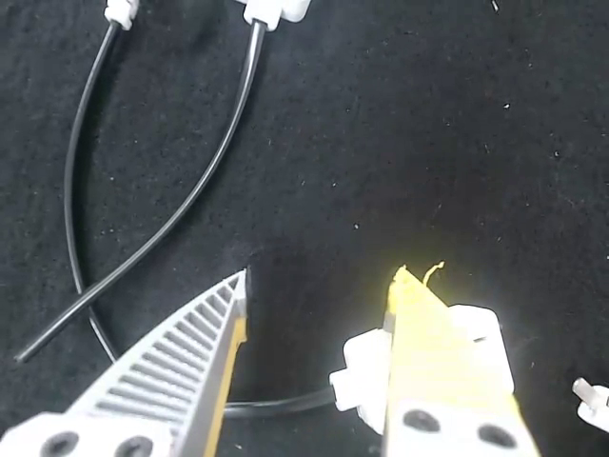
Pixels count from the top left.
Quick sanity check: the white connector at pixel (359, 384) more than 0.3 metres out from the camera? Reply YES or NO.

NO

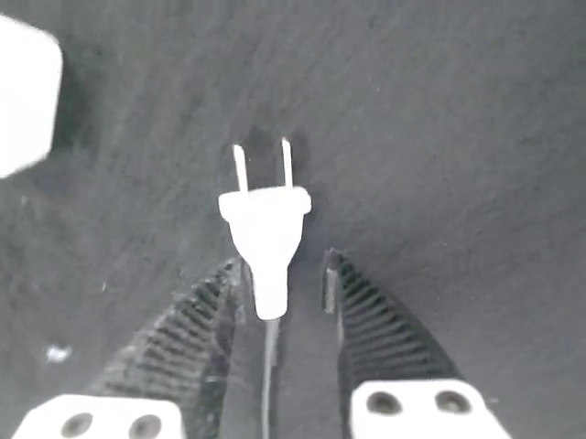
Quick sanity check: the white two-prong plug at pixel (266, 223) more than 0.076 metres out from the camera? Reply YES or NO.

YES

